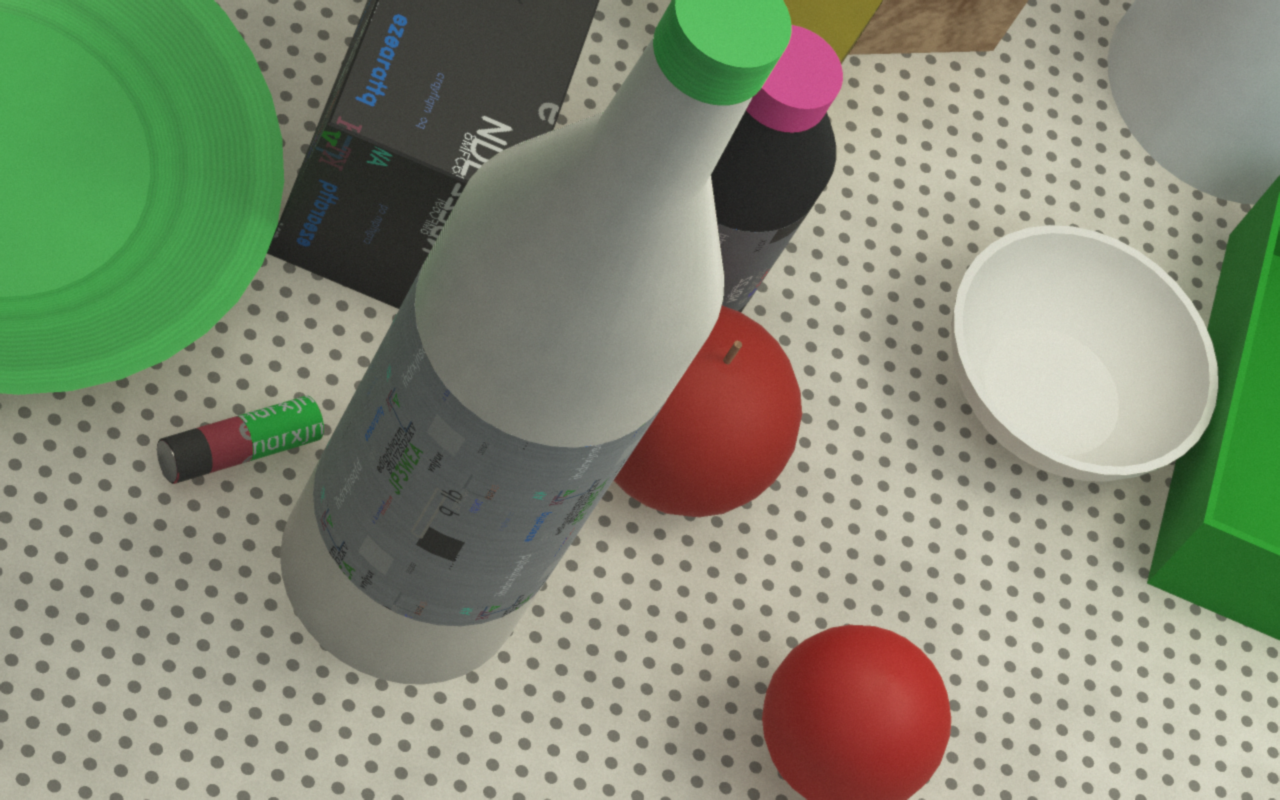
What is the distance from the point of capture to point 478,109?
1.24 metres

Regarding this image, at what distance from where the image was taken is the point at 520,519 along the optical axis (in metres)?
1.14

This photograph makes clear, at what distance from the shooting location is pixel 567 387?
107.6 cm

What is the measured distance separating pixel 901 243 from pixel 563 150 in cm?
32.9

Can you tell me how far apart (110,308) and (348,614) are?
125 mm

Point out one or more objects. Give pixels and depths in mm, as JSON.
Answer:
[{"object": "ball", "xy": [856, 716], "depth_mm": 1207}, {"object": "bottle", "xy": [527, 361], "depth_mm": 1071}]

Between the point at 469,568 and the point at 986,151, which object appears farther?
the point at 986,151

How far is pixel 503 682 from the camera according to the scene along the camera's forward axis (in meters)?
1.24

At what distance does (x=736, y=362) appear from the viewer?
48.98 inches

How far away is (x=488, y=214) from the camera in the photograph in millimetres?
1070

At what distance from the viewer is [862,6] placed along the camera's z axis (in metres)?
1.35

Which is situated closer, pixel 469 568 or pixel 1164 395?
pixel 469 568

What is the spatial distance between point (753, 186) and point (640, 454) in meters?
0.09

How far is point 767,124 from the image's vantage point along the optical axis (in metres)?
1.23

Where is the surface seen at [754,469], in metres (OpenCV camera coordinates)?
(0.035, 0.021, 1.248)

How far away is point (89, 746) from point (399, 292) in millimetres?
186

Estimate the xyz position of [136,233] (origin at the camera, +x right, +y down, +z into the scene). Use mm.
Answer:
(-155, -51, 1266)

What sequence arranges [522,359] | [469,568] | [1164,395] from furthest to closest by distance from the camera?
[1164,395] → [469,568] → [522,359]
